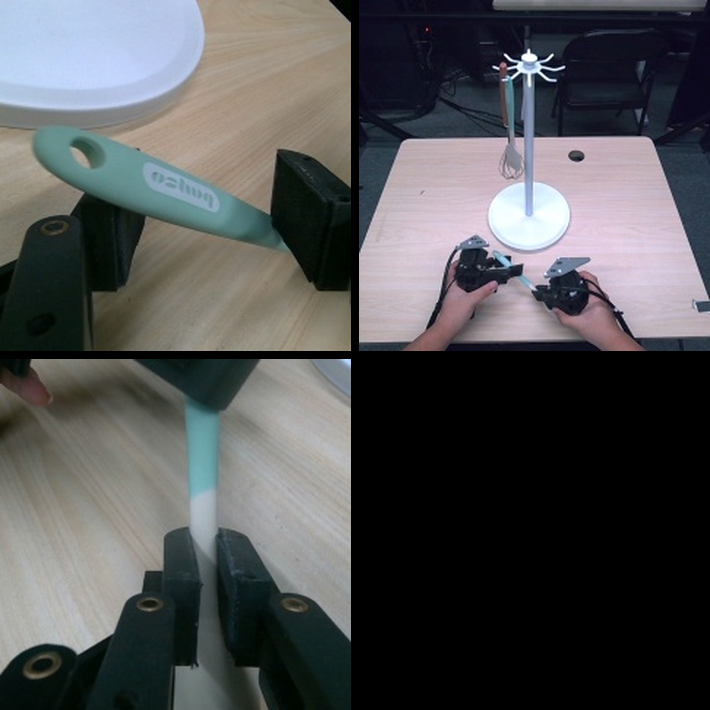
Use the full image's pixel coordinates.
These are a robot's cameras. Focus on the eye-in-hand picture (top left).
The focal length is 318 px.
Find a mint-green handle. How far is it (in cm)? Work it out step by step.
Location: (170, 191)
Edge pixels: (152, 217), (172, 166)
Span in pixels = √((172 - 152)² + (217 - 166)²) = 55 px
Real span ≈ 1.4 cm
Distance = focal length × real span / span in pixels = 318 × 1.4 / 55 = 8.1 cm
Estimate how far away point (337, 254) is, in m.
0.08
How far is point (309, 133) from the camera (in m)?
0.22
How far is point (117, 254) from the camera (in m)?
0.08
